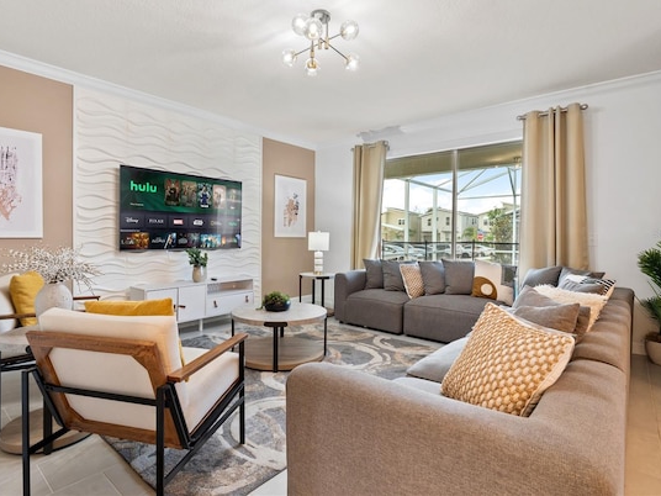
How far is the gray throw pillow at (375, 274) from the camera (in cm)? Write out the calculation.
Edges: (372, 259), (375, 288)
Real size ≈ 38.9 cm
Apparent size = √((375 - 372)² + (288 - 259)²) = 29 px
Focal length ≈ 360 px
Depth = focal length × real size / apparent size = 360 × 38.9 / 29 = 482.9 cm
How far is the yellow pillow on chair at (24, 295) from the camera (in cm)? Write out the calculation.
Edges: (33, 271), (21, 326)
Real size ≈ 38.6 cm
Apparent size = √((33 - 21)² + (326 - 271)²) = 56 px
Depth = focal length × real size / apparent size = 360 × 38.6 / 56 = 248.1 cm
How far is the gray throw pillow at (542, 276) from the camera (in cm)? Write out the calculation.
Edges: (524, 277), (560, 276)
Real size ≈ 34.3 cm
Apparent size = √((560 - 524)² + (277 - 276)²) = 36 px
Depth = focal length × real size / apparent size = 360 × 34.3 / 36 = 343.0 cm
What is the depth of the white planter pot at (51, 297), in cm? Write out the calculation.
Edges: (34, 300), (73, 300)
Real size ≈ 23.2 cm
Apparent size = 73 - 34 = 39 px
Depth = focal length × real size / apparent size = 360 × 23.2 / 39 = 214.2 cm
